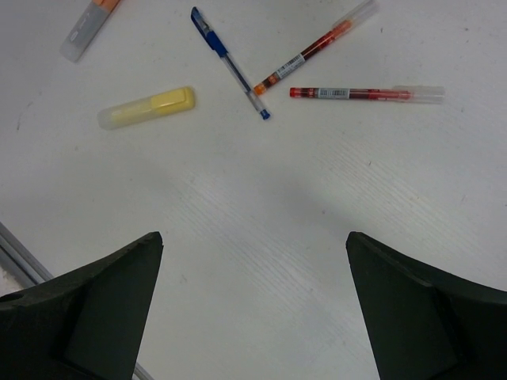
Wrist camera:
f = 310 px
Q1. If you're looking at the yellow highlighter at [146, 106] in the image and want to look at the blue pen at [230, 63] next, which way do you shift your gaze, left or right?
A1. Right

Q2. If you stood in front of the camera facing into its lens, which hand would be on the side of the red pen at [365, 94]: right or left?
A2. Left

Q3. Suppose the camera were aimed squarely at the blue pen at [230, 63]. Which way, right or left, should it pan to center the orange-red pen at [313, 47]?
A3. Right

Q4. Suppose the robot is aiming for the red pen at [365, 94] but is positioned above the orange highlighter at [87, 28] by mistake. To fix this, should it move left or right?
A4. Right

Q5. To carry something from the orange-red pen at [313, 47] over to the yellow highlighter at [146, 106], which direction in the camera image does the arm travel, left or right?
A5. Left

Q6. Nudging the orange highlighter at [87, 28] sideways with fingers on its right side in the camera's view: toward the gripper or away from the gripper?
A6. Away from the gripper

